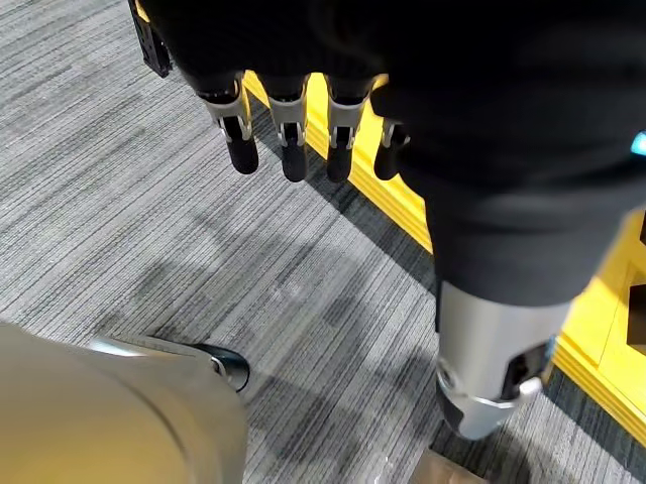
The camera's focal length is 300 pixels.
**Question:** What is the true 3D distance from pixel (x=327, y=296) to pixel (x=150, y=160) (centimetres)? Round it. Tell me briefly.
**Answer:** ~38 cm

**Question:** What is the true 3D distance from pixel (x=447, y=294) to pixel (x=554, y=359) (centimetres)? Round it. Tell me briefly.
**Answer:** ~44 cm

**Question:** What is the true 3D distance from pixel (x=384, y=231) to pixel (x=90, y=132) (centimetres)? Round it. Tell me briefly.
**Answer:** ~54 cm

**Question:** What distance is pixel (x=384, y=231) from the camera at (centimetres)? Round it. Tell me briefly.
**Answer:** 58 cm from the camera.

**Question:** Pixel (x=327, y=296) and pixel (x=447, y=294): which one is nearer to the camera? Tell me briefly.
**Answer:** Looks like pixel (x=447, y=294).

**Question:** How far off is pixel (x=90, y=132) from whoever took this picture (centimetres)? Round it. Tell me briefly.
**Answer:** 52 cm, roughly.

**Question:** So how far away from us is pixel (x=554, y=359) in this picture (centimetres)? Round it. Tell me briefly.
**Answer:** Looks like 40 cm.

